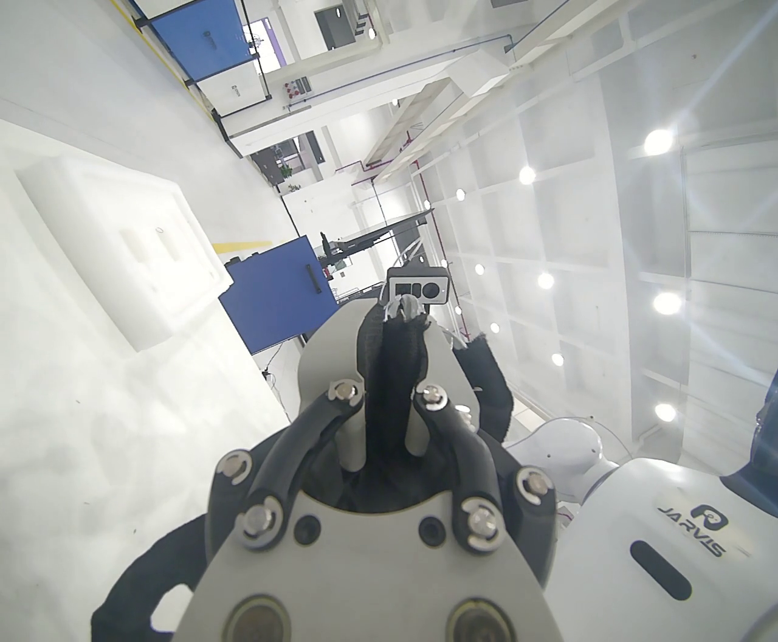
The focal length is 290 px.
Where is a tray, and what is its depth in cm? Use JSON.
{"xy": [92, 207], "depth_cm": 26.0}
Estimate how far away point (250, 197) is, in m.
4.467
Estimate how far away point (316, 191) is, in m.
6.425
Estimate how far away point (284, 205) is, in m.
6.349
